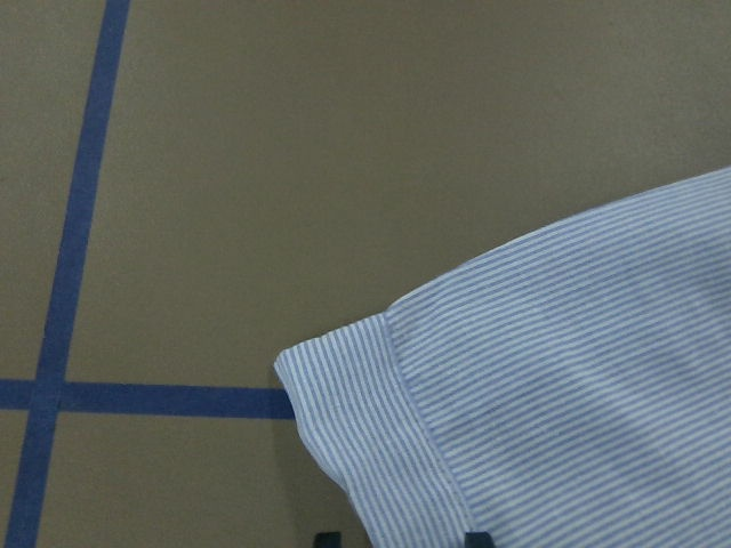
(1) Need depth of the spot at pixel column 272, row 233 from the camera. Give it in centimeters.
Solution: about 19.4cm
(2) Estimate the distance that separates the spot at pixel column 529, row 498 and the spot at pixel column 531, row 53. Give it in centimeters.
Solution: about 16.8cm
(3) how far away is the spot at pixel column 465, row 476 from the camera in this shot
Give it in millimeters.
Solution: about 164mm
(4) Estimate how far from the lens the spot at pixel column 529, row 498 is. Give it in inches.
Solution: about 6.3in
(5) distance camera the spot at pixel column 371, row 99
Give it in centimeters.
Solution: about 20.9cm
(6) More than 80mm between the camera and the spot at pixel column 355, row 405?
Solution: yes
